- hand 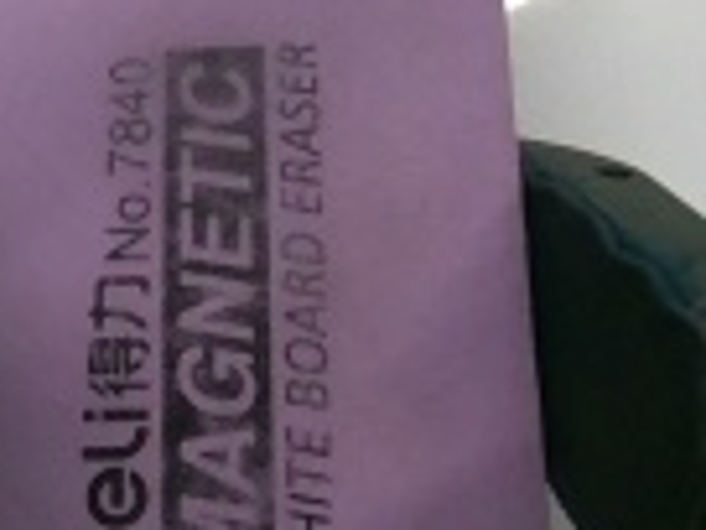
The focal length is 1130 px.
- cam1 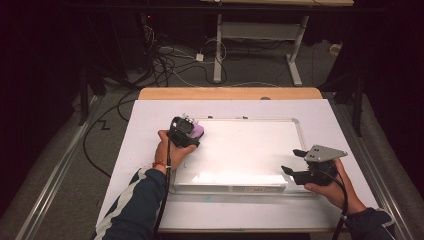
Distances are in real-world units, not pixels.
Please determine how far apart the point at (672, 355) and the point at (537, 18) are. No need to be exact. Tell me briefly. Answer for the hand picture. Estimated: 6 cm.
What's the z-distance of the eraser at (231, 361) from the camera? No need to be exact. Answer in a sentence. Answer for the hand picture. The depth is 9 cm.
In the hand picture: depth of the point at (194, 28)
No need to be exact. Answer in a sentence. It's about 10 cm away.
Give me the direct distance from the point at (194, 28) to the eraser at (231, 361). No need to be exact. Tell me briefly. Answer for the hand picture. Somewhere around 3 cm.
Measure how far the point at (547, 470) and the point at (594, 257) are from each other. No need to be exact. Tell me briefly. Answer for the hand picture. Around 2 cm.
